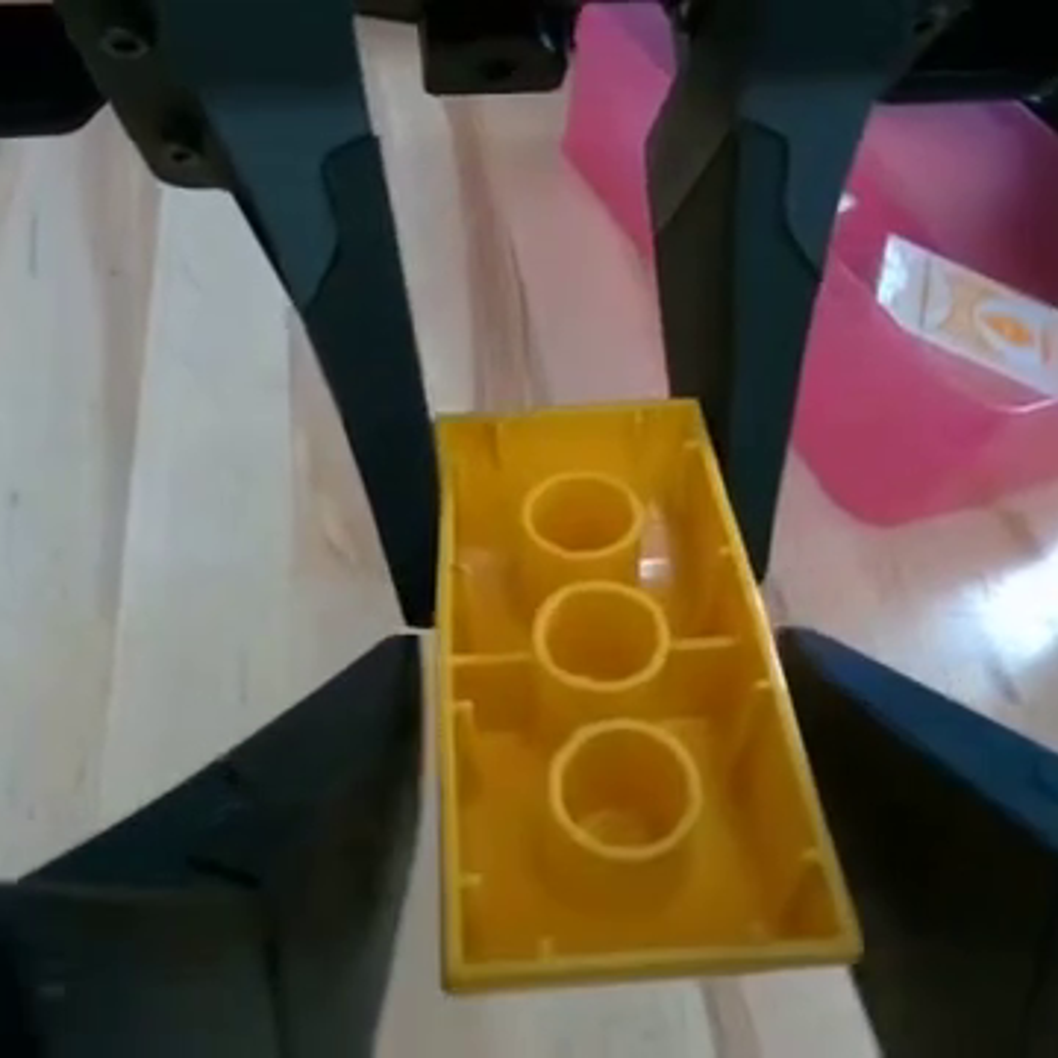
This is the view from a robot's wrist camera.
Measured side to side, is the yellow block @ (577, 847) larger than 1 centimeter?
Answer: Yes
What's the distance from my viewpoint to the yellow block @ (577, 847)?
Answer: Around 3.0 inches
